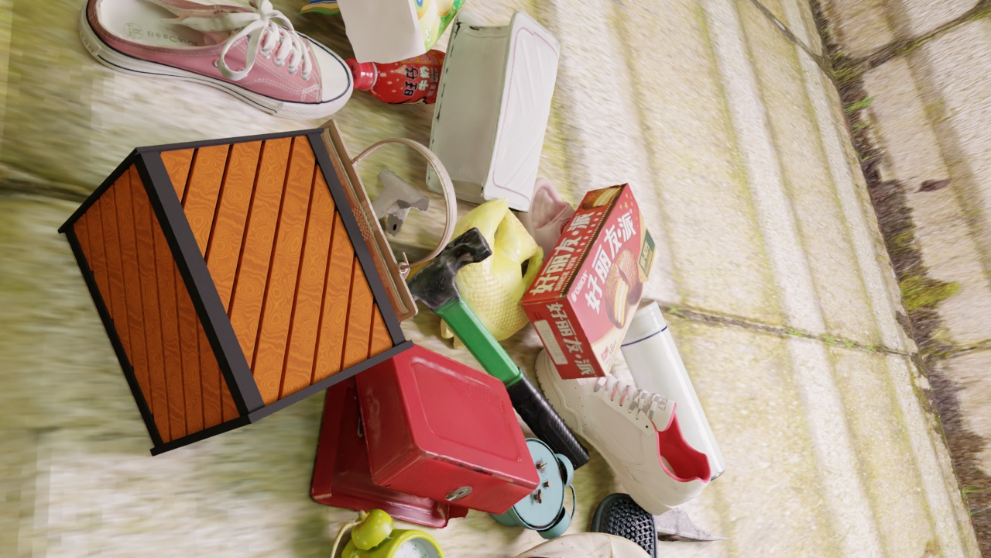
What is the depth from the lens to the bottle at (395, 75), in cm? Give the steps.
Edge pixels: (346, 62), (443, 62)
Physical size across the view ≈ 10.4 cm
Size in the image = 443 - 346 = 97 px
Focal length ≈ 710 px
Distance from the camera = focal length × physical size / size in the image = 710 × 10.4 / 97 = 76.1 cm
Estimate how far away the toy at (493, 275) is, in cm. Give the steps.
Edge pixels: (497, 199), (497, 340)
Physical size across the view ≈ 14.9 cm
Size in the image = 340 - 199 = 141 px
Distance from the camera = focal length × physical size / size in the image = 710 × 14.9 / 141 = 75.0 cm
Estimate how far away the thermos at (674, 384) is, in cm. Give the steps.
Edge pixels: (639, 306), (712, 478)
Physical size across the view ≈ 23.5 cm
Size in the image = √((712 - 639)² + (478 - 306)²) = 187 px
Distance from the camera = focal length × physical size / size in the image = 710 × 23.5 / 187 = 89.2 cm
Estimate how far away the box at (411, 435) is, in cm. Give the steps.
Edge pixels: (311, 480), (539, 478)
Physical size across the view ≈ 19.6 cm
Size in the image = √((539 - 311)² + (480 - 478)²) = 228 px
Distance from the camera = focal length × physical size / size in the image = 710 × 19.6 / 228 = 61.0 cm
